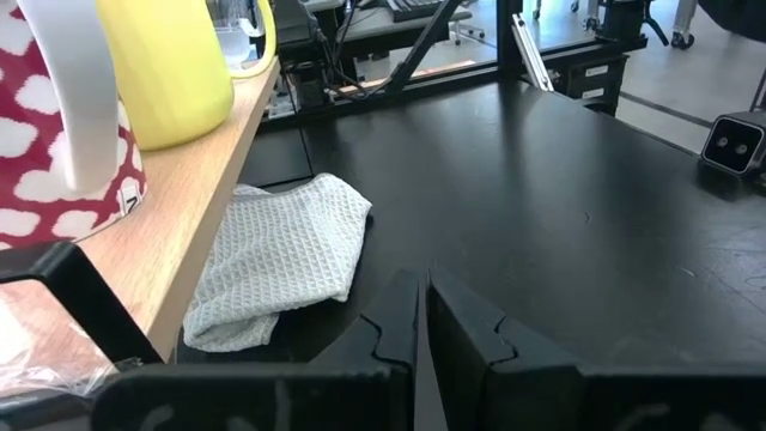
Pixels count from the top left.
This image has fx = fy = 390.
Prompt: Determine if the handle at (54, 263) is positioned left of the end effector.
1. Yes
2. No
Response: 1. Yes

